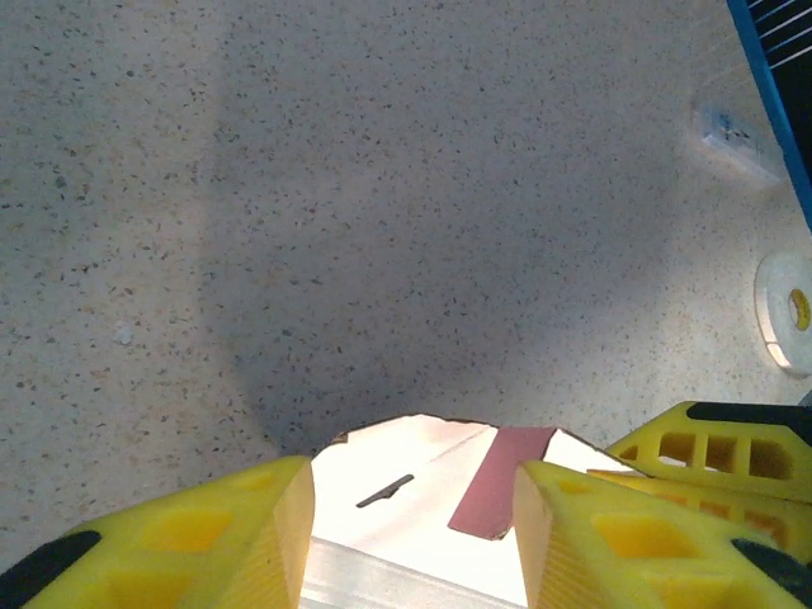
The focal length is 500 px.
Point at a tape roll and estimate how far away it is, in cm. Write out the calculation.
Position in the image: (784, 272)
Endpoints: (783, 251), (783, 367)
Span in the image = 367 - 251 = 116 px
True span: about 11.5 cm
Distance from the camera = focal length * true span / span in the image = 500 * 11.5 / 116 = 49.6 cm
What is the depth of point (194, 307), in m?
0.230
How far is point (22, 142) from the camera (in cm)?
20.8
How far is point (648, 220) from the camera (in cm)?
40.3
